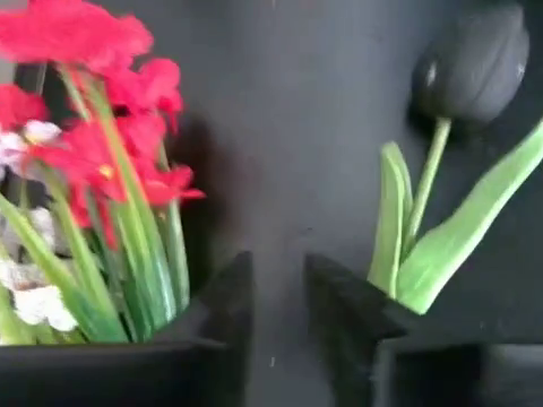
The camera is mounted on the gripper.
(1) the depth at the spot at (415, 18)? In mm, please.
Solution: 175 millimetres
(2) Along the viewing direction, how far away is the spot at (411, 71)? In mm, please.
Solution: 170 millimetres
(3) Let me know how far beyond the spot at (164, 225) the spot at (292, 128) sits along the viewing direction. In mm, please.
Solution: 43 millimetres
